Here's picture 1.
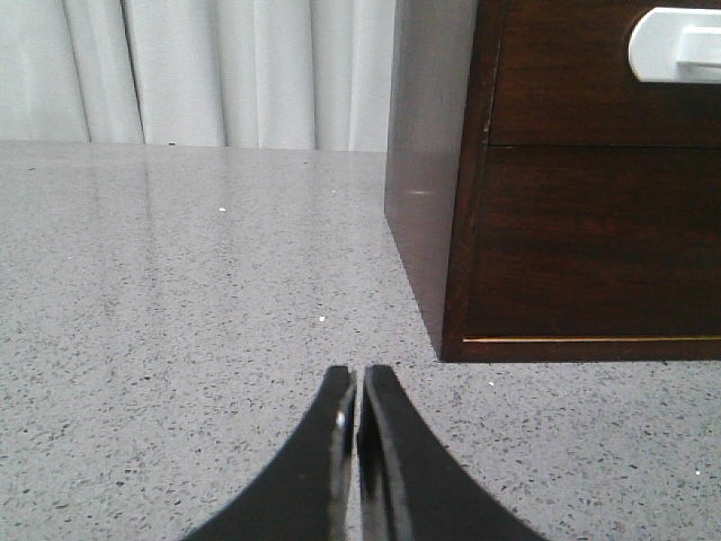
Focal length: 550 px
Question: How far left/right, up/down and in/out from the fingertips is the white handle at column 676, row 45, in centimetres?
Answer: Right: 13.3 centimetres, then up: 6.9 centimetres, then forward: 14.8 centimetres.

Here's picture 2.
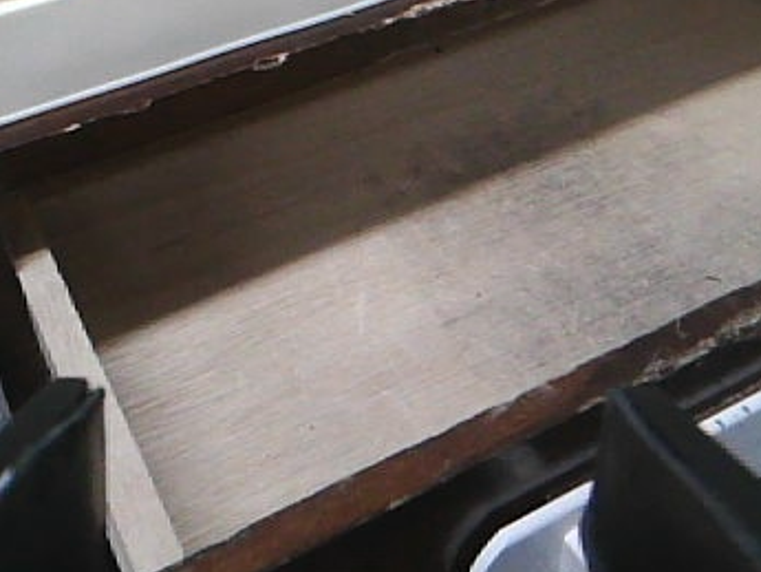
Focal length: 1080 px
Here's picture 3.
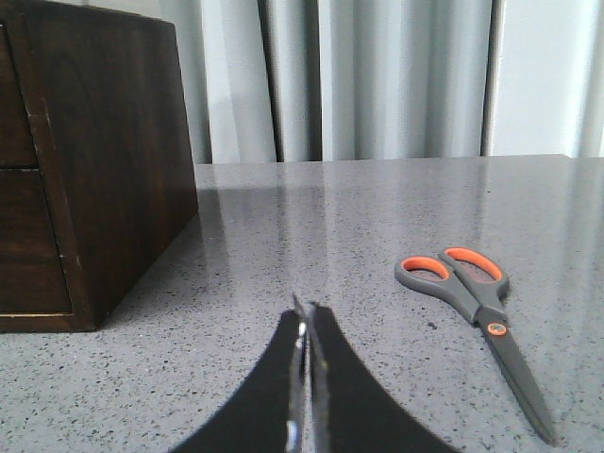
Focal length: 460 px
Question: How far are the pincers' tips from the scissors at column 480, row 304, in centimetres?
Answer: 22.5 centimetres.

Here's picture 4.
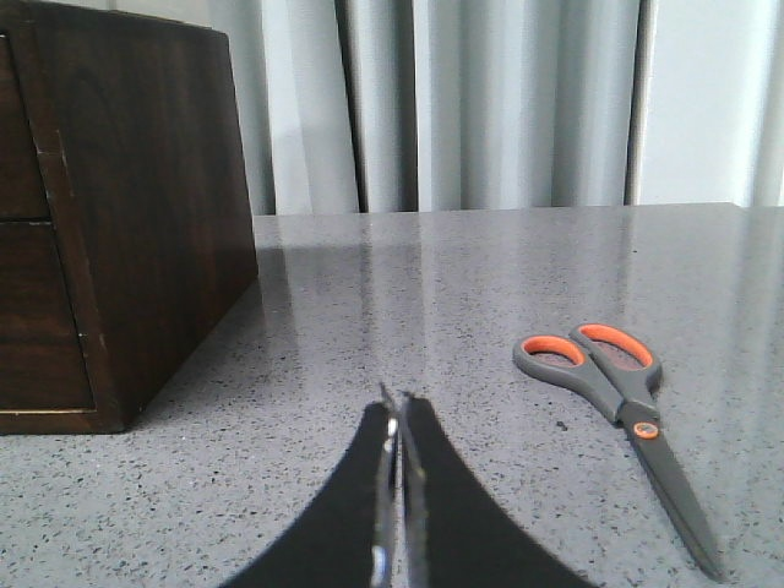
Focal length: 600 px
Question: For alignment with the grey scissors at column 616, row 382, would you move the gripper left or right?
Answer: Right.

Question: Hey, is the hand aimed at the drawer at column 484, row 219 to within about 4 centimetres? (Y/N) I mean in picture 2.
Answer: N.

